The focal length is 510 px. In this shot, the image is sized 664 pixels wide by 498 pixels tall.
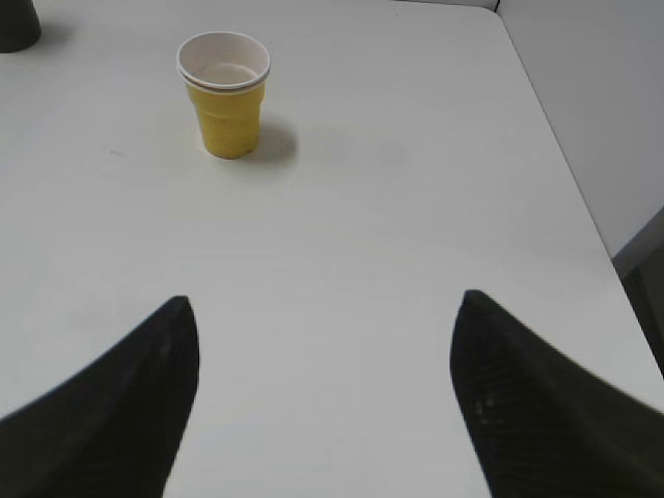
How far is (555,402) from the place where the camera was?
78 millimetres

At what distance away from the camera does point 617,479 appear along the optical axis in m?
0.061

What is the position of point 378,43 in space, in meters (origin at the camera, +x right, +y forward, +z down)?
(0.048, 0.562, -0.206)

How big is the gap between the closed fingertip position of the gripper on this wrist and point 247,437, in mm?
210

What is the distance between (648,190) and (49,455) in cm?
40.6

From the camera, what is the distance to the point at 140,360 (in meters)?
0.087

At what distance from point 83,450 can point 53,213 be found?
1.210ft

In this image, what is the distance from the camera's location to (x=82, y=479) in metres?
0.063

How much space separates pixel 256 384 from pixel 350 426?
63 mm

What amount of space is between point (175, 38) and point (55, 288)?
301 mm

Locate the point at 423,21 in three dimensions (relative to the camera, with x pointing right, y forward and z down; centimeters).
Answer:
(10.5, 59.8, -24.4)

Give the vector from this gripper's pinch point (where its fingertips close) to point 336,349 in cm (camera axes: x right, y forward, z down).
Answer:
(0.3, 21.8, 5.4)

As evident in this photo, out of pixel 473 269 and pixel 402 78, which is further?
pixel 402 78

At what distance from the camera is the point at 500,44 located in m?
0.583

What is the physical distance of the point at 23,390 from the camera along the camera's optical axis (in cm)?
30.5

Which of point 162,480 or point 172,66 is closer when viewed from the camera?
point 162,480

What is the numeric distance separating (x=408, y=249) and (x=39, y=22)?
427mm

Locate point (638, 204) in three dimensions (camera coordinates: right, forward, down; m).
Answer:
(0.224, 0.377, -0.019)

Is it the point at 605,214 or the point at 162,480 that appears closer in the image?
the point at 162,480

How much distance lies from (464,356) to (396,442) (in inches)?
8.53

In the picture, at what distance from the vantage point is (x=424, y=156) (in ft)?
1.505

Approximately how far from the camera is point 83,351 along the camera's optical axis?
32.2 centimetres

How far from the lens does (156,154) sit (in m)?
0.429

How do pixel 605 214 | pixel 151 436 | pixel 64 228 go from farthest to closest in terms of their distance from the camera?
1. pixel 605 214
2. pixel 64 228
3. pixel 151 436

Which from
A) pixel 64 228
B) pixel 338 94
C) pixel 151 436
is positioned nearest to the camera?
pixel 151 436

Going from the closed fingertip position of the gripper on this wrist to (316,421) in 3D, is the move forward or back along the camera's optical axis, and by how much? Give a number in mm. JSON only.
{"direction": "forward", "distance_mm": 188}

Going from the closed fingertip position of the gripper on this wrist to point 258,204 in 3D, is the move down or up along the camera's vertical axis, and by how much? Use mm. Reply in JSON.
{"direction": "up", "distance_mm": 46}
